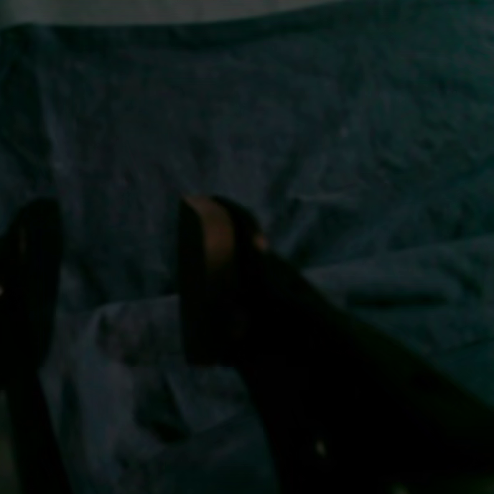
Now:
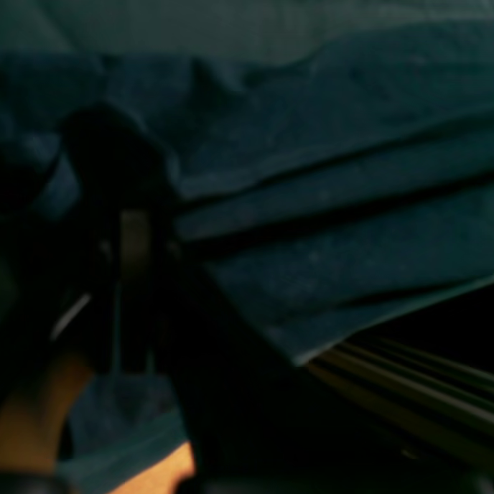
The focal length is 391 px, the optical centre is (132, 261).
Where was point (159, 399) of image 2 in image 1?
out of view
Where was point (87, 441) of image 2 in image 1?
out of view
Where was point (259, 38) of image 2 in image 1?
hidden
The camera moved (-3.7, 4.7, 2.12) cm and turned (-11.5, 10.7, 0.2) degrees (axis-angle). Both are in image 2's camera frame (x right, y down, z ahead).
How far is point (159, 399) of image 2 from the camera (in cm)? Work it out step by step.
Match in image 1: out of view, so can't triangulate
Estimated depth ≈ 17.4 cm
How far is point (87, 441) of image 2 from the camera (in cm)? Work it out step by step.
Match in image 1: out of view, so can't triangulate
Estimated depth ≈ 16.8 cm
